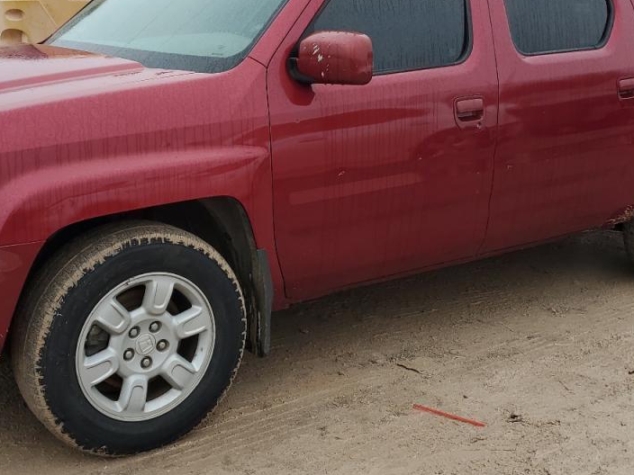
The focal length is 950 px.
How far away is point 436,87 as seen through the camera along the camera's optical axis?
3883 millimetres

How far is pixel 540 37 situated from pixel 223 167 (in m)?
1.79

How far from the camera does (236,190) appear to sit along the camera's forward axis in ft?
11.0

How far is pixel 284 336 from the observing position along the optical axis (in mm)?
4529

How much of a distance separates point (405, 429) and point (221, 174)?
1.17 metres

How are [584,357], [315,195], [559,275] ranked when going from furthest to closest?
[559,275], [584,357], [315,195]

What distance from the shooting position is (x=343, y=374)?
4.08 meters

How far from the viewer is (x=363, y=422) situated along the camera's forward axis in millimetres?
3636

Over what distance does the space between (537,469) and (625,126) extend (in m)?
1.99

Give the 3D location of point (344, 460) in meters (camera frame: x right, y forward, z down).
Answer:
(0.09, 3.35, 0.77)

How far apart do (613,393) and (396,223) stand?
1.11m

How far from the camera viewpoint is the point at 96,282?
3053 mm

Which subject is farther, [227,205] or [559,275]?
[559,275]

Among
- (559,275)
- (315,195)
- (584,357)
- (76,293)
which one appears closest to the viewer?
(76,293)

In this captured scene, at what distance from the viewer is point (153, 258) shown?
3.16 metres

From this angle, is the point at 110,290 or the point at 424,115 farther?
the point at 424,115

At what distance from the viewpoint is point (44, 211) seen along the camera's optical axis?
2.95m

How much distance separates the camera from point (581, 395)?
12.8ft

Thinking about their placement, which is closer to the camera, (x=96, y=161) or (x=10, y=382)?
(x=96, y=161)

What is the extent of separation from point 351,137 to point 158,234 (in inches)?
34.7

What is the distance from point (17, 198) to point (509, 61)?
223 centimetres

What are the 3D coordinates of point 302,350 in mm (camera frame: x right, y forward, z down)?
(-69, 4355, 513)

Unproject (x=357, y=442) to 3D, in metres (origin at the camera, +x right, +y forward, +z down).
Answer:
(0.14, 3.49, 0.74)
